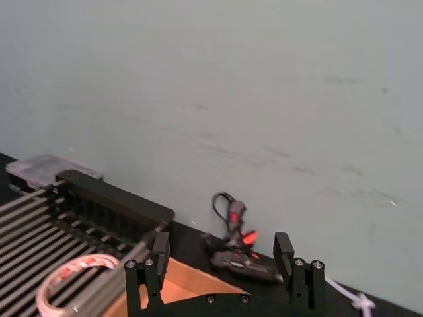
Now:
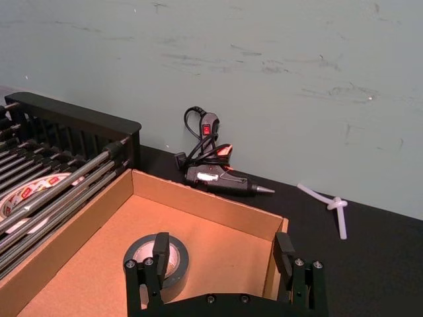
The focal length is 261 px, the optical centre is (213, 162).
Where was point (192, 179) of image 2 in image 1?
[218, 264]
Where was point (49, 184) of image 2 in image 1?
[86, 264]
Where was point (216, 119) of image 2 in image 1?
[243, 207]
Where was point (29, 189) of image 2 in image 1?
[68, 270]
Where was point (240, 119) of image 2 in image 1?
[266, 208]
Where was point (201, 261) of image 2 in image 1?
out of view
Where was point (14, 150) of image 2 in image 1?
[55, 222]
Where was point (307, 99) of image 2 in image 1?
[332, 198]
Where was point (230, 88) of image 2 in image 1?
[258, 180]
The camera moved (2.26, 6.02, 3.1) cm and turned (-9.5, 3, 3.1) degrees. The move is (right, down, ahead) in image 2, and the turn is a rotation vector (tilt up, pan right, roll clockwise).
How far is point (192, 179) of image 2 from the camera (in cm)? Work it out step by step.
In image 1: (218, 264)
Lens distortion: small
Corrected for the turn = (218, 264) rotated by (9.5, -3, -3.1) degrees = (209, 217)
Shift in y = 217 - 179 = 38 px
Pixels from centre = 217 - 162 = 55 px
Depth = (focal length * move down - pixels from centre * move ahead) / shift = (261 * 6.02 - 55 * 3.1) / 38 = (1571.22 - 170.5) / 38 = 1400.72 / 38 = 36.9 cm
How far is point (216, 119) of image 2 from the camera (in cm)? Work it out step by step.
In image 1: (243, 207)
Lens distortion: small
Corrected for the turn = (243, 207) rotated by (9.5, -3, -3.1) degrees = (230, 162)
Shift in y = 162 - 119 = 43 px
Pixels from centre = 162 - 162 = 0 px
Depth = (focal length * move down - pixels from centre * move ahead) / shift = (261 * 6.02 - 0 * 3.1) / 43 = (1571.22 - 0) / 43 = 1571.22 / 43 = 36.5 cm
